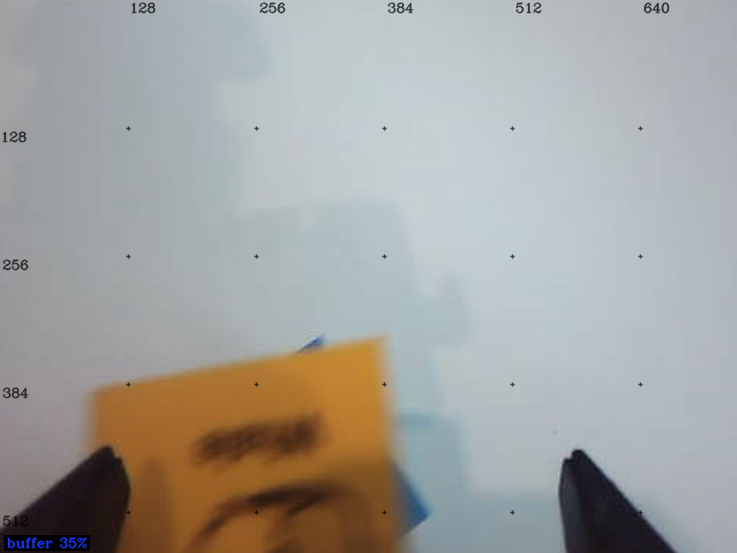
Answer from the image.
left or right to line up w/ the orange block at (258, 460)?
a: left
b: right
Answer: a
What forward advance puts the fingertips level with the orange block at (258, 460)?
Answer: 0.014 m.
